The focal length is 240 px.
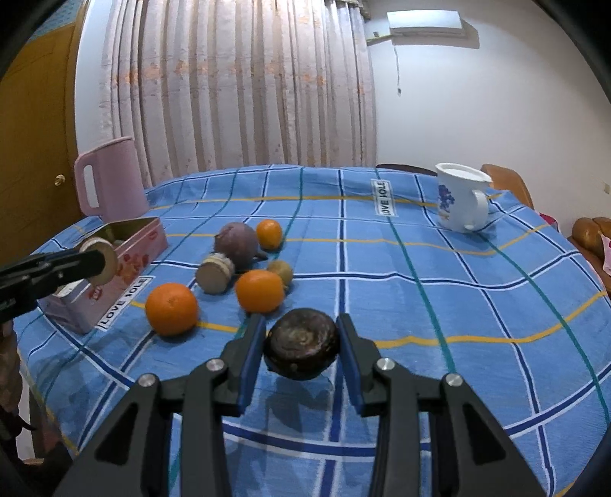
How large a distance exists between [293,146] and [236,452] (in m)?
1.708

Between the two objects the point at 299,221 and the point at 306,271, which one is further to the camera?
the point at 299,221

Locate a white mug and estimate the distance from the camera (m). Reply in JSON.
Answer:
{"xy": [460, 203], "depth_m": 0.284}

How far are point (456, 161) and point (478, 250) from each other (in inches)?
91.50

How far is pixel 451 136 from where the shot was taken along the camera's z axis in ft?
5.737

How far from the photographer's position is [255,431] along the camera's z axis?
103 millimetres

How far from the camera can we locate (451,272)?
216mm

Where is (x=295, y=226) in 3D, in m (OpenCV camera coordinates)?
(-0.004, -0.051, 0.339)

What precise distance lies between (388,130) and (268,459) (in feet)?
9.133

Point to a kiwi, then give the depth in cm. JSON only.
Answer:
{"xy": [281, 270], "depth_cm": 20.6}

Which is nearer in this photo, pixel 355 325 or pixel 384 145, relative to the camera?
pixel 355 325

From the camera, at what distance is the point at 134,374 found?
12.7 centimetres

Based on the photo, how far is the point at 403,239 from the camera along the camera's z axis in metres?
0.288

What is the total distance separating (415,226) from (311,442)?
327 millimetres

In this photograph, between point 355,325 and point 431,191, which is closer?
point 355,325

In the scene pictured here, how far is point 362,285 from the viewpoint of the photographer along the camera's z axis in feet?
0.682

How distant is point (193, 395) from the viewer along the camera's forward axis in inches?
2.39

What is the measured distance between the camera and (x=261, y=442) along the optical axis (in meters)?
0.097

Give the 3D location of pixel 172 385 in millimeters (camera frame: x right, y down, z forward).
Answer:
(-46, 45, 68)

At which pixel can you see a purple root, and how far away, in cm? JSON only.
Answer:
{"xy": [236, 240], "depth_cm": 22.6}

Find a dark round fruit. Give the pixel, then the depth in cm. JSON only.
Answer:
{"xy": [302, 343], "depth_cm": 10.1}
